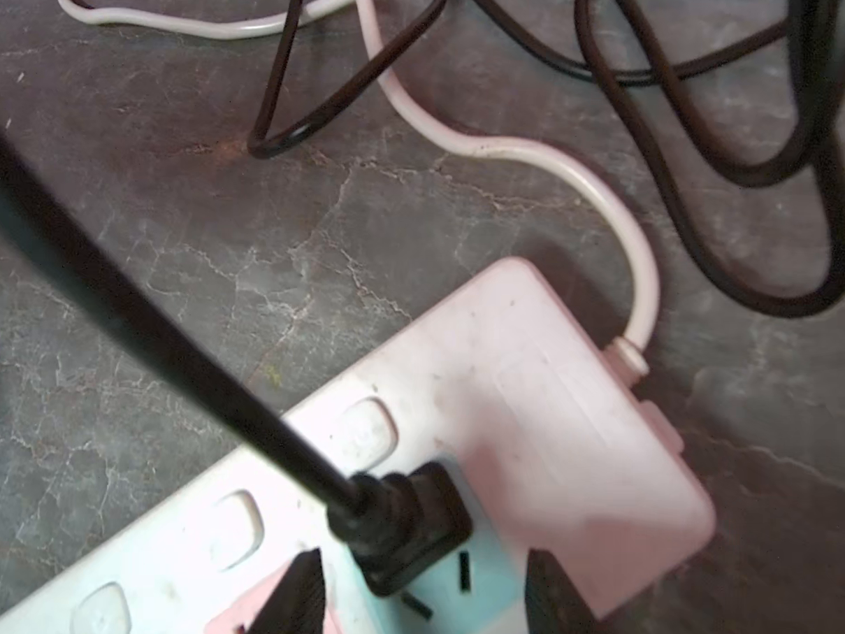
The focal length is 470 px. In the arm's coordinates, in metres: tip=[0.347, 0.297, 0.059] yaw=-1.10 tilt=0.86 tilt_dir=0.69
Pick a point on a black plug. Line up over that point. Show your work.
Black plug: at (402, 528)
Going straight down, the gripper lands at: (443, 575)
Error right in the image ≈ -0.002 m
Error up in the image ≈ 0.010 m
Image right, in the arm's axes = (cos(yaw), sin(yaw)) = (cos(-1.10), sin(-1.10)) = (0.454, -0.891)
Image up, in the arm's axes = (-sin(yaw), cos(yaw)) = (0.891, 0.454)
Move = error right × image right + error up × image up = -0.002 × (0.454, -0.891) + 0.010 × (0.891, 0.454) = (0.008, 0.006) m
Target = tip + move = (0.347, 0.297) + (0.008, 0.006) = (0.355, 0.303) m
Distance to move = √(0.008² + 0.006²) = 0.010 m
Lined up already (within 0.02 m)? 0.010 < 0.02, so yes
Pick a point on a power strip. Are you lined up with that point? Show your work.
Power strip: at (546, 368)
Going straight down, the gripper lands at: (443, 575)
Error right in the image ≈ 0.027 m
Error up in the image ≈ 0.044 m
Image right, in the arm's axes = (cos(yaw), sin(yaw)) = (cos(-1.10), sin(-1.10)) = (0.454, -0.891)
Image up, in the arm's axes = (-sin(yaw), cos(yaw)) = (0.891, 0.454)
Move = error right × image right + error up × image up = 0.027 × (0.454, -0.891) + 0.044 × (0.891, 0.454) = (0.051, -0.004) m
Target = tip + move = (0.347, 0.297) + (0.051, -0.004) = (0.398, 0.293) m
Distance to move = √(0.051² + (-0.004)²) = 0.051 m
Lined up (within 0.02 m)? 0.051 ≥ 0.02, so no
